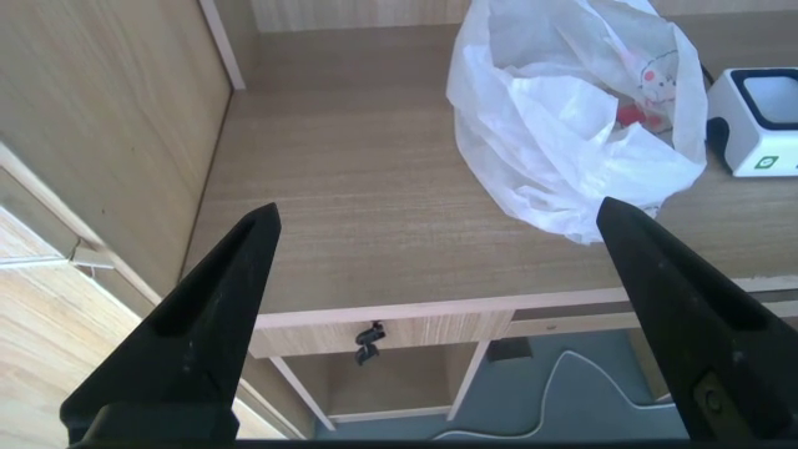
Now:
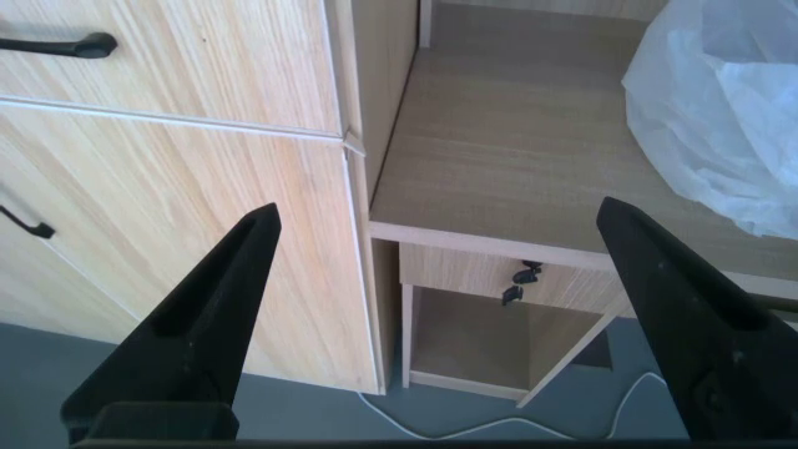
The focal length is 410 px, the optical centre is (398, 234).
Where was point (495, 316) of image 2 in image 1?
hidden
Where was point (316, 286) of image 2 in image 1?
hidden
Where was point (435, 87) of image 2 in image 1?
[252, 136]
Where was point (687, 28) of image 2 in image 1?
[481, 42]
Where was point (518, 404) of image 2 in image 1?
[448, 417]
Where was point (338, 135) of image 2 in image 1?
[58, 256]
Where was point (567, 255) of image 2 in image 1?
[399, 309]
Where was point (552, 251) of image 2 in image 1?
[383, 309]
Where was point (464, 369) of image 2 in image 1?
[384, 399]
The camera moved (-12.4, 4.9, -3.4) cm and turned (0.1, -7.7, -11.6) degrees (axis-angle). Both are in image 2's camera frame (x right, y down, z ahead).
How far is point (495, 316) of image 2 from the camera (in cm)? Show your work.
In image 1: hidden, so can't triangulate
Depth by eye ≈ 93.7 cm
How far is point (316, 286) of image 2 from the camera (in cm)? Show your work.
In image 1: hidden, so can't triangulate
Depth by eye ≈ 49.9 cm
